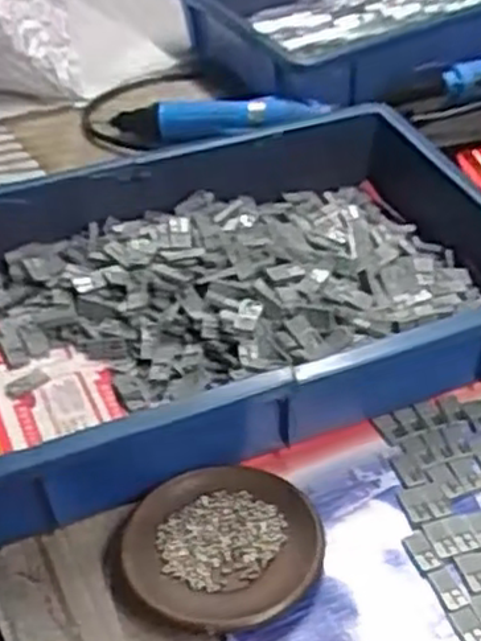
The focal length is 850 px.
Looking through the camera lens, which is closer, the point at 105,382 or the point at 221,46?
the point at 105,382

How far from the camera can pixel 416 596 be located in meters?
0.460

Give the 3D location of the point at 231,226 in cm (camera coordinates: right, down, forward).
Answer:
(-0.5, -6.9, 68.9)

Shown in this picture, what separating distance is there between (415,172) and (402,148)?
0.025 metres

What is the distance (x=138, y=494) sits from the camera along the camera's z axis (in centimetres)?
52.3

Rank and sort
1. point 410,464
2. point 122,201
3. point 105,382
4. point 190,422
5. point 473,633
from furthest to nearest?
point 122,201 > point 105,382 > point 410,464 > point 190,422 > point 473,633

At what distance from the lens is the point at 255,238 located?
2.209 feet

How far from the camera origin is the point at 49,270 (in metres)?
0.684

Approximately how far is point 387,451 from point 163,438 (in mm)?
152

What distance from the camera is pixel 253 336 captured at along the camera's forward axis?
58.9 cm

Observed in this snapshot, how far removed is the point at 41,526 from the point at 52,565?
0.025 meters

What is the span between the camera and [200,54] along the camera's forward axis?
102.2 cm

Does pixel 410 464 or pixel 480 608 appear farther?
pixel 410 464

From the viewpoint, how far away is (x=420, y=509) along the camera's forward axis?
506mm

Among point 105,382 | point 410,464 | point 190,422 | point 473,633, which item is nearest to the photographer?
point 473,633

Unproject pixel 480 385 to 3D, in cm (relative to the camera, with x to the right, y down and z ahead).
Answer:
(17.0, 4.6, 59.0)

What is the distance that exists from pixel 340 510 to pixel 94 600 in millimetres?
157

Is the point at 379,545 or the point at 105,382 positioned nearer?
the point at 379,545

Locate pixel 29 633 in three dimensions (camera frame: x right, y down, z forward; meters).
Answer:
(-0.117, 0.173, 0.462)

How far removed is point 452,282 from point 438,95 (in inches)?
12.31

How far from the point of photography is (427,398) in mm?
578

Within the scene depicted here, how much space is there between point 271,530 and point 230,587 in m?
0.045

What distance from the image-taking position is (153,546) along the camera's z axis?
0.484 metres
